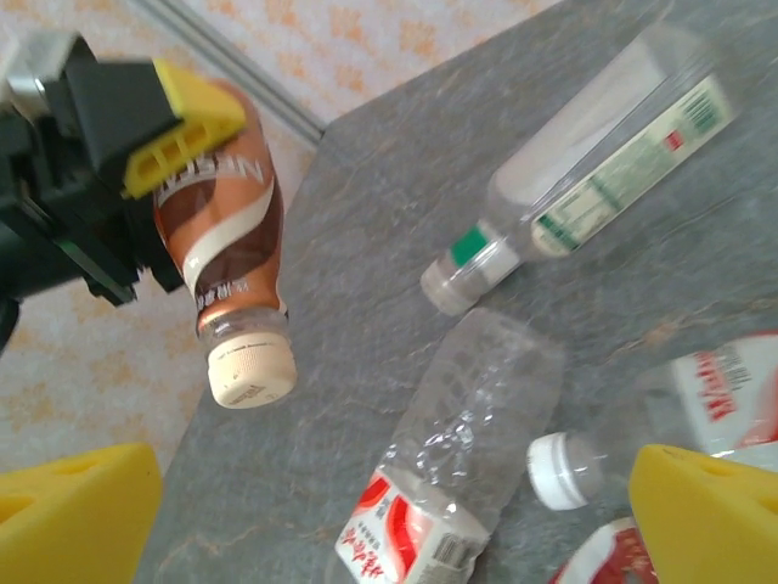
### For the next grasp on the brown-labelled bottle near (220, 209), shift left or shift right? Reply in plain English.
For alignment with the brown-labelled bottle near (220, 209), the direction of travel is left.

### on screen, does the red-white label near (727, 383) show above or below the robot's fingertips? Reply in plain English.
In the image, the red-white label near (727, 383) is above the robot's fingertips.

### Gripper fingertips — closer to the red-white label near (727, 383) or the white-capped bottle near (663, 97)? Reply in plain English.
From the fingertips, the nearer of the red-white label near (727, 383) and the white-capped bottle near (663, 97) is the red-white label.

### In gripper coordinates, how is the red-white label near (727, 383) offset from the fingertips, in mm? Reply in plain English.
The fingertips will meet the red-white label near (727, 383) after a gripper-frame move of 112 millimetres to the right, 26 millimetres down and 60 millimetres forward.

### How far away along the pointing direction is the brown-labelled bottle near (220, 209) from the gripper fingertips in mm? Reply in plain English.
Along the tool axis, the brown-labelled bottle near (220, 209) sits beyond the tool tip by 122 millimetres.

